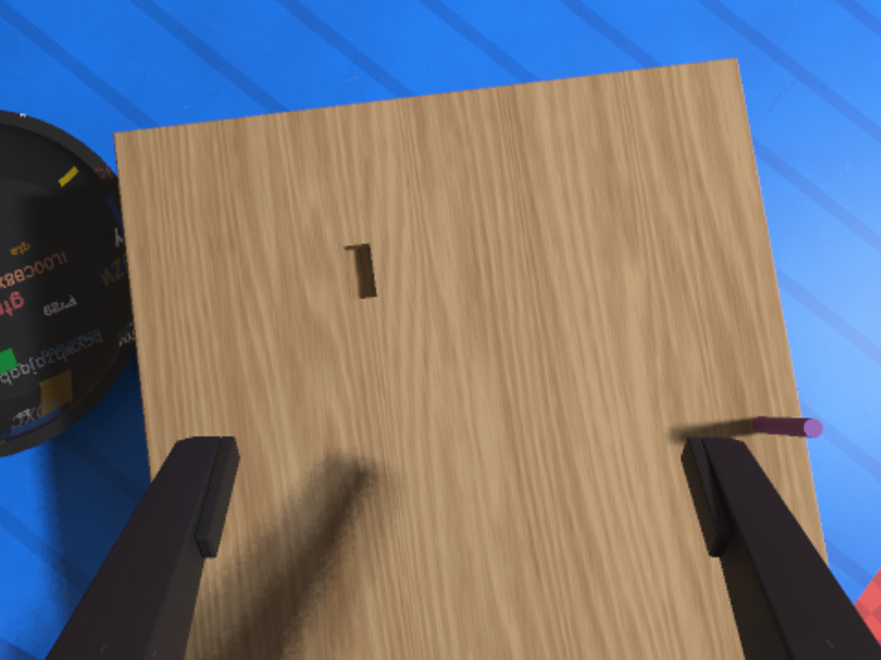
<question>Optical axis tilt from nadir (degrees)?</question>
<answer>6</answer>
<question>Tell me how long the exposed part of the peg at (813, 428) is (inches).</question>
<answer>1.2</answer>
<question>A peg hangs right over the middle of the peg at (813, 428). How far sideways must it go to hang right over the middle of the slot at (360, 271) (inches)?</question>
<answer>4.8</answer>
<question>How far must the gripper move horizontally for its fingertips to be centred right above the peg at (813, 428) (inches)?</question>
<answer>3.5</answer>
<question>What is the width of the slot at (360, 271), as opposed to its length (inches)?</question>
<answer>0.3</answer>
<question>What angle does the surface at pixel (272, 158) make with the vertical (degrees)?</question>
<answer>90</answer>
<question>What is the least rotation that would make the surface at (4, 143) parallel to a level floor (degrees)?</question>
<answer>43</answer>
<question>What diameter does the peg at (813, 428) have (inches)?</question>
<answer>0.2</answer>
